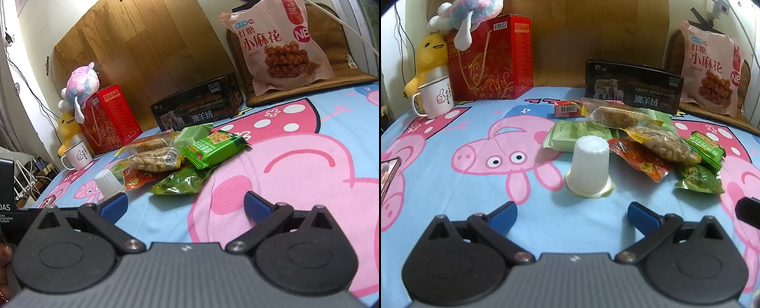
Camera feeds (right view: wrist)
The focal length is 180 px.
Q1. What distance is there between the peanut packet at pixel (663, 144) and the black box at pixel (634, 87) in cm? Roughly is fine.
A1. 19 cm.

Q2. I'm wondering how far the upturned white jelly cup at pixel (589, 168) is from the white mug at pixel (436, 99). Use cm. Roughly is fine.
A2. 37 cm.

Q3. How far from the camera would you say the red gift box at pixel (492, 59) is in cm? Roughly is fine.
A3. 30 cm.

Q4. Please tell me the depth of the surface at (703, 201) as seen from the camera. Use cm. Roughly is fine.
A4. 15 cm.

